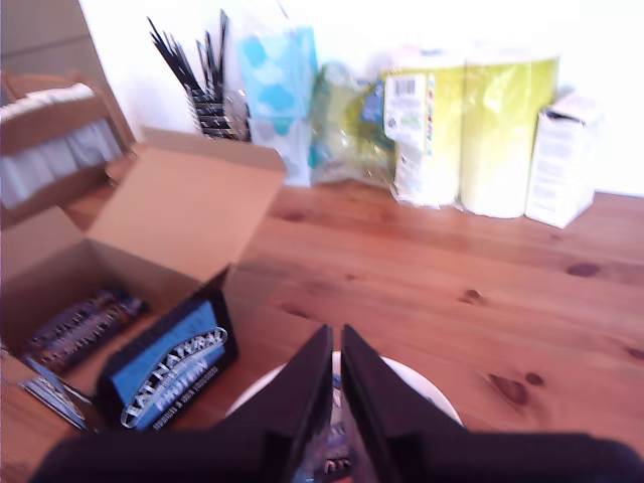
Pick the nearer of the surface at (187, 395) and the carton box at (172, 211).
the surface at (187, 395)
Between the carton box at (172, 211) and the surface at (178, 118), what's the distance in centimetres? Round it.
approximately 60 cm
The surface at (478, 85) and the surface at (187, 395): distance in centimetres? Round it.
approximately 50 cm
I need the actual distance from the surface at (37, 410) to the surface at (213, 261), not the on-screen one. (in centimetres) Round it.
approximately 22 cm
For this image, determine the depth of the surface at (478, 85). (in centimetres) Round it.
approximately 59 cm
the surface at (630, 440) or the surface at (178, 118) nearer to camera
the surface at (630, 440)
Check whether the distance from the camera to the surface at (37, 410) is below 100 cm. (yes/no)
yes
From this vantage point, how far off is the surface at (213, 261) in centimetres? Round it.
approximately 46 cm
